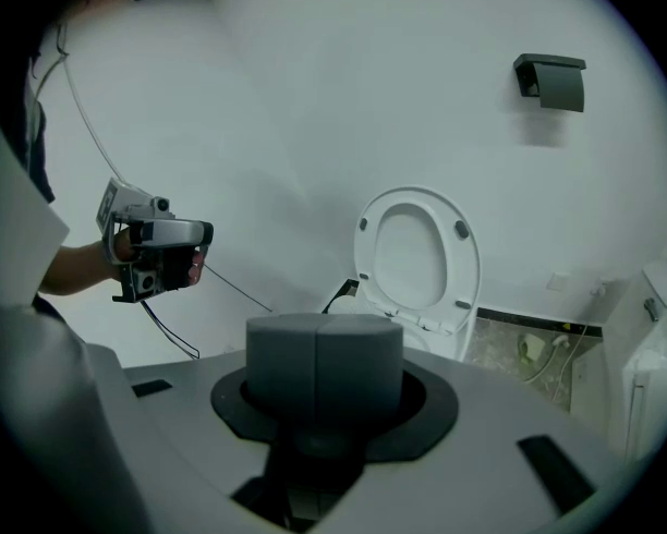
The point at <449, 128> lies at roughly 35.5cm from the camera.
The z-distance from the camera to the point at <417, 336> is 49.6cm.
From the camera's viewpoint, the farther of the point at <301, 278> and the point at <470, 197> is the point at <301, 278>.
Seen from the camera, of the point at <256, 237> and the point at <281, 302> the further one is the point at <281, 302>.
